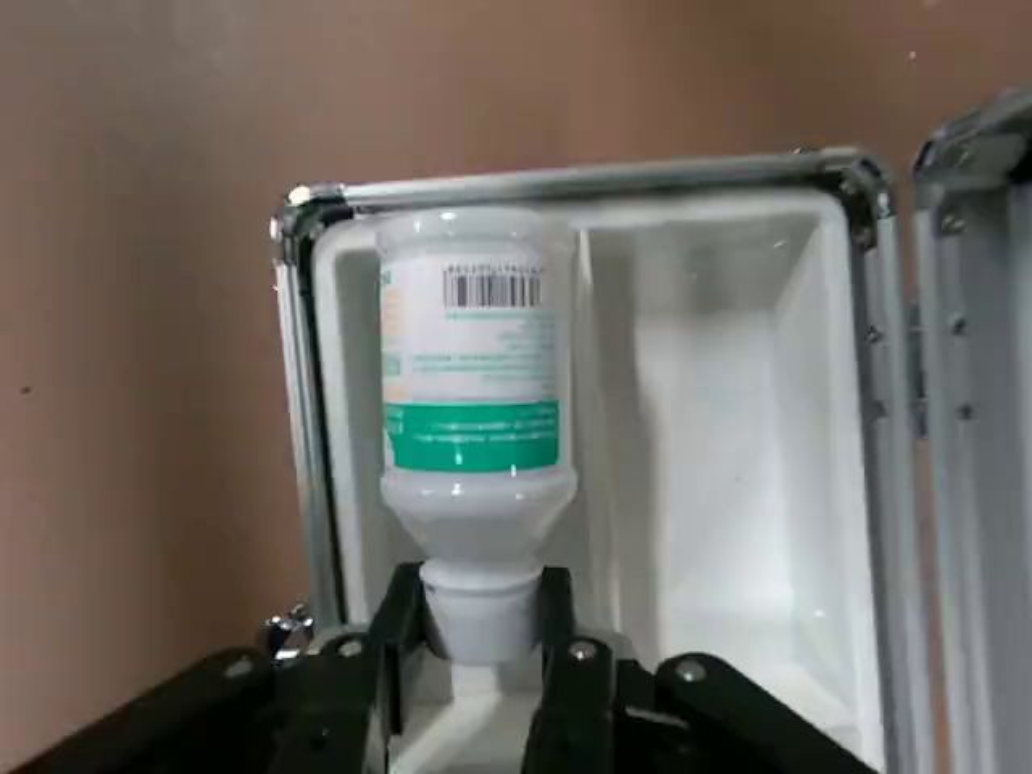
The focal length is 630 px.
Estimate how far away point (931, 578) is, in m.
0.166
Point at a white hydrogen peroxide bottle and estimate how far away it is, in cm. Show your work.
Pixel: (478, 482)
Opposite edges: (475, 208), (478, 663)
Span in pixels = √((478 − 475)² + (663 − 208)²) = 455 px
Physical span ≈ 9.5 cm
Depth = focal length × physical span / span in pixels = 630 × 9.5 / 455 = 13.2 cm
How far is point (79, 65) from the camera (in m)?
0.267
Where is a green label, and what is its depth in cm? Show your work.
Pixel: (500, 436)
Opposite edges: (389, 438), (558, 435)
Span in pixels = √((558 − 389)² + (438 − 435)²) = 169 px
Physical span ≈ 3.6 cm
Depth = focal length × physical span / span in pixels = 630 × 3.6 / 169 = 13.4 cm
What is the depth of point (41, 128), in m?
0.267
